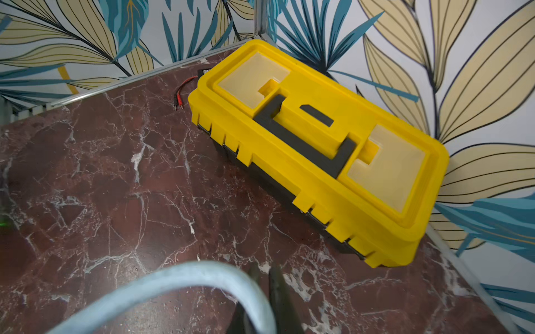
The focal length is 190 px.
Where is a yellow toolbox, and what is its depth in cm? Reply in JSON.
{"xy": [361, 169], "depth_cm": 22.8}
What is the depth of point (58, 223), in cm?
35.2
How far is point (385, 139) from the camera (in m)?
0.248
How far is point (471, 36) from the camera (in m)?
0.250
